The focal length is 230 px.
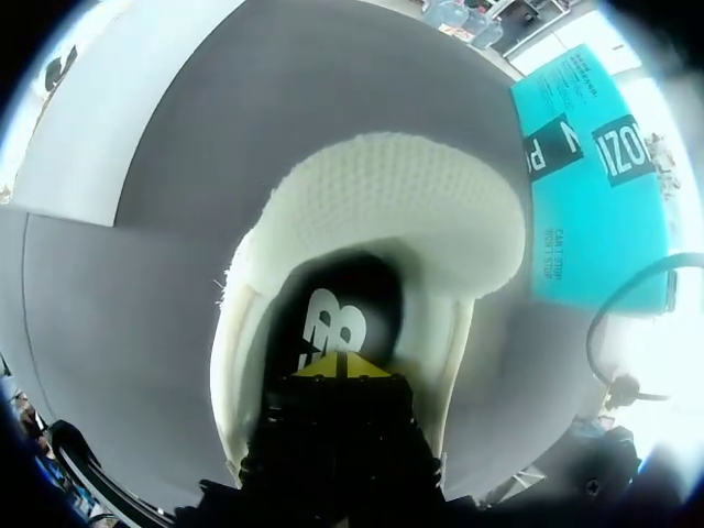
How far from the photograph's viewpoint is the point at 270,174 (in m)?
0.126

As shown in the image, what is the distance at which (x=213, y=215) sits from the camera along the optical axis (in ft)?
0.392

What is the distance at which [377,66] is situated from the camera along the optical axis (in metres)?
0.140

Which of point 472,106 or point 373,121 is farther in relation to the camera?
point 472,106

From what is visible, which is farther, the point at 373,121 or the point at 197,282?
the point at 373,121

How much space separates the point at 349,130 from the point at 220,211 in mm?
97

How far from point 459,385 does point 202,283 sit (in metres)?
0.208

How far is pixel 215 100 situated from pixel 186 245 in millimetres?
105

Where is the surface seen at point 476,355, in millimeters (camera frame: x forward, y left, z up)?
(165, -113, -77)

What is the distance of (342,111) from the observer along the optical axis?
135 millimetres

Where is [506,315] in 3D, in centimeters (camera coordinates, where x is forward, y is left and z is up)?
(17.2, -14.8, -4.6)

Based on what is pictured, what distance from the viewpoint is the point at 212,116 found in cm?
11.5

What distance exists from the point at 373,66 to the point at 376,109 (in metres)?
0.052

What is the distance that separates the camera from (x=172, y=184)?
0.112m

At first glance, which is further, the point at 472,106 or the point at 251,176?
the point at 472,106

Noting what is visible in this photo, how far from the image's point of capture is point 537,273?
170mm

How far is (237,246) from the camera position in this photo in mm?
123
